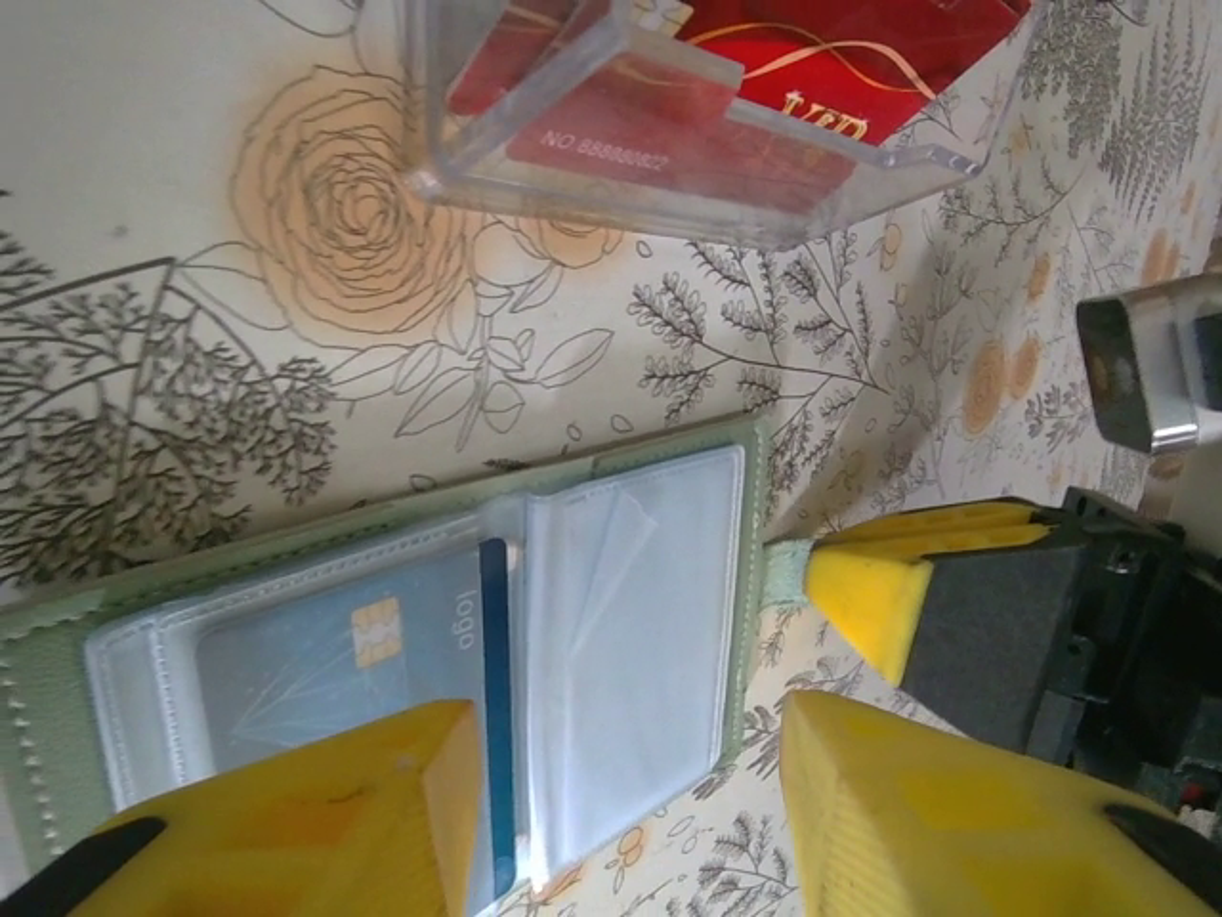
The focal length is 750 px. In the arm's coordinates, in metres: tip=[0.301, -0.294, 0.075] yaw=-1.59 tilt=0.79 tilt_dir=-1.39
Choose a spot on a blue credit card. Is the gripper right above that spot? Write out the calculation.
Blue credit card: pixel (294, 673)
Where the gripper would land: (427, 599)
Error right in the picture ≈ -0.023 m
Error up in the picture ≈ -0.003 m
Picture right, in the arm's axes = (cos(yaw), sin(yaw)) = (cos(-1.59), sin(-1.59)) = (-0.019, -1.000)
Picture up, in the arm's axes = (-sin(yaw), cos(yaw)) = (1.000, -0.019)
Move = error right × picture right + error up × picture up = -0.023 × (-0.019, -1.000) + (-0.003) × (1.000, -0.019) = (-0.003, 0.023) m
Target = tip + move = (0.301, -0.294) + (-0.003, 0.023) = (0.298, -0.271) m
Distance to move = √((-0.003)² + 0.023²) = 0.023 m
Lined up (within 0.02 m)? 0.023 ≥ 0.02, so no
